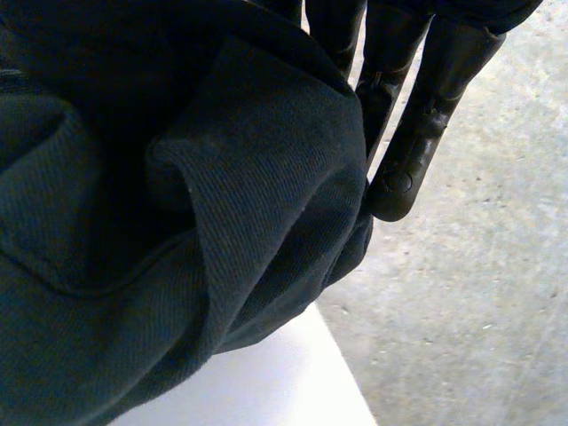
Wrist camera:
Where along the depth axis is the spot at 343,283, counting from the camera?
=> 54.5 centimeters
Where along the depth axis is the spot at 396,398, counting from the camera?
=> 61.7 centimeters
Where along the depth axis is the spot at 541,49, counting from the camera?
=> 50.4 centimeters
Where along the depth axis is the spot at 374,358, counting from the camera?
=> 58.8 centimeters
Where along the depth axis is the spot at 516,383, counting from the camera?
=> 65.2 centimeters
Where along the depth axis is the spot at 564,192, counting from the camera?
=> 56.8 centimeters
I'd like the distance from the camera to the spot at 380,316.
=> 57.0 centimeters
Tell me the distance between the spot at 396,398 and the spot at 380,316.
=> 17.4 centimeters
